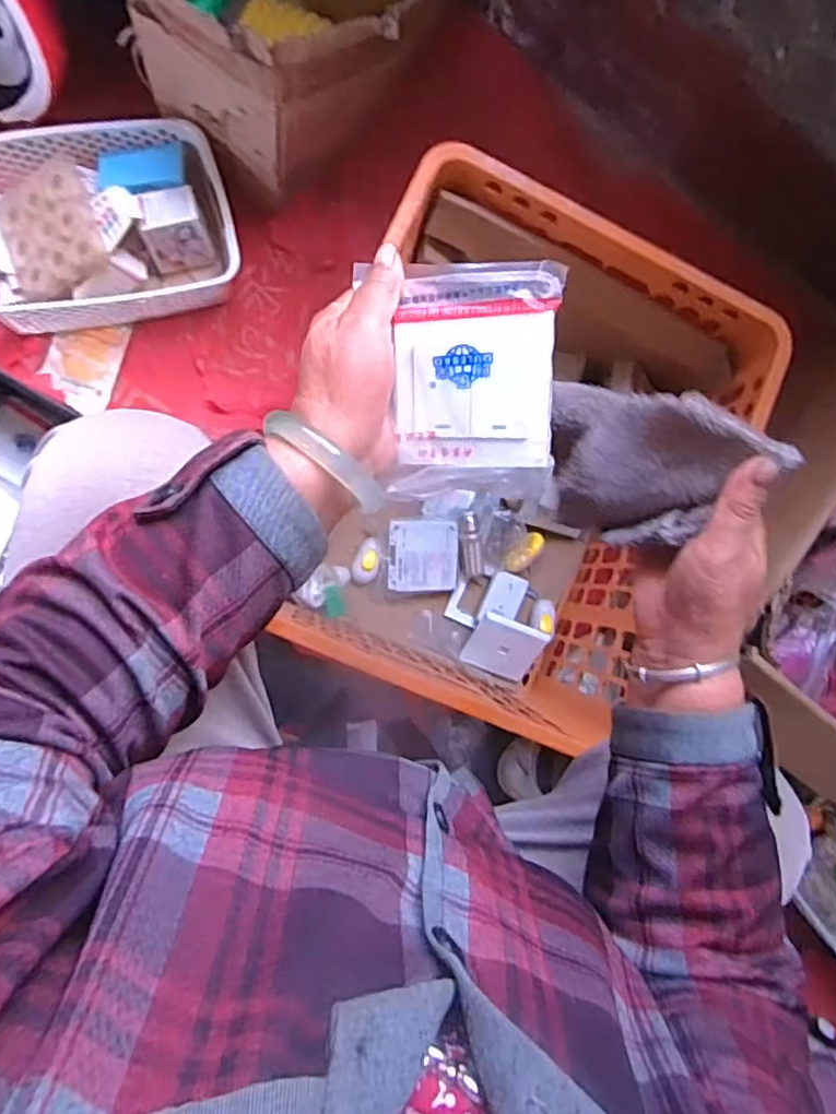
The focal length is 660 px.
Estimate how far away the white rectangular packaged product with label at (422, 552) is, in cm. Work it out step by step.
Edge pixels: (421, 518), (421, 595)
Actual size ≈ 9.7 cm
Size in the image = 595 − 518 = 77 px
Distance = focal length × actual size ÷ size in the image = 660 × 9.7 ÷ 77 = 83.1 cm
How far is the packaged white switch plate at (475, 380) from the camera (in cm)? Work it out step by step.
Edge pixels: (496, 262), (498, 497)
Actual size ≈ 13.0 cm
Size in the image = √((498 − 496)² + (497 − 262)²) = 235 px
Distance = focal length × actual size ÷ size in the image = 660 × 13.0 ÷ 235 = 36.5 cm
